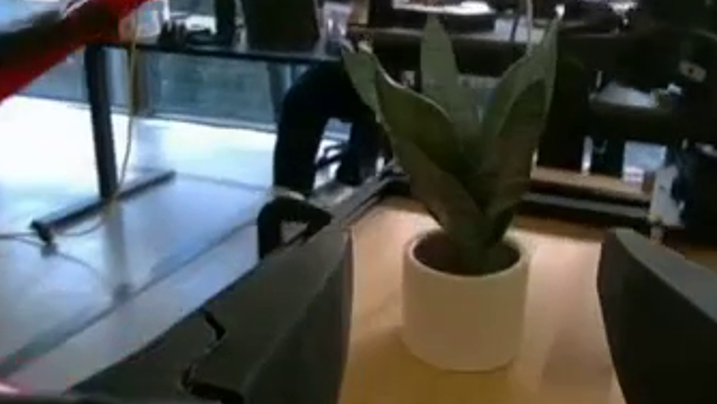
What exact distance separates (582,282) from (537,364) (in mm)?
144

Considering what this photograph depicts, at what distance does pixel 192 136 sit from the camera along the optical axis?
3.781 meters

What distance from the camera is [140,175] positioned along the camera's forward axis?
3.269 m

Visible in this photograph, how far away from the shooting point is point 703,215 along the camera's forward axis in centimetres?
69.3

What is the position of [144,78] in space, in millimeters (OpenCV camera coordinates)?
(-1140, -668, 3789)

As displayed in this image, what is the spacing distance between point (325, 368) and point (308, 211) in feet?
2.073

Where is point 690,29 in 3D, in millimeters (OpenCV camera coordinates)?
(272, -141, 539)

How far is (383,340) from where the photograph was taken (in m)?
0.544

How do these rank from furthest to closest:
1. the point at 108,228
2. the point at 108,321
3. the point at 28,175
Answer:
the point at 28,175
the point at 108,228
the point at 108,321

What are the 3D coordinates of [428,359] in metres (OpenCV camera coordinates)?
(0.052, 0.114, 0.515)

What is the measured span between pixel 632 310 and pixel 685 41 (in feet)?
1.675

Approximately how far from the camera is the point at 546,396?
0.477m

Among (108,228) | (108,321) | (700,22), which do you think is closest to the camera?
(700,22)

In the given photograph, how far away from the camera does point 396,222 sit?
2.479 feet

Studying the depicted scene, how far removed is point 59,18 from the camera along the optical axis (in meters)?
0.197

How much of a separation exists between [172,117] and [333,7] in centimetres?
186.1

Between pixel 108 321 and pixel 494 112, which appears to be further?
pixel 108 321

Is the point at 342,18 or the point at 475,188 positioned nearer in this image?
the point at 475,188

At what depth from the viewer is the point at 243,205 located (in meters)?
2.994

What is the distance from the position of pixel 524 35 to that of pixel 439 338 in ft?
2.241

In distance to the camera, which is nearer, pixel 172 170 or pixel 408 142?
pixel 408 142

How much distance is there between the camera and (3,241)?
2.654 metres

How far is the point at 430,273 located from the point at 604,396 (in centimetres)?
14.5
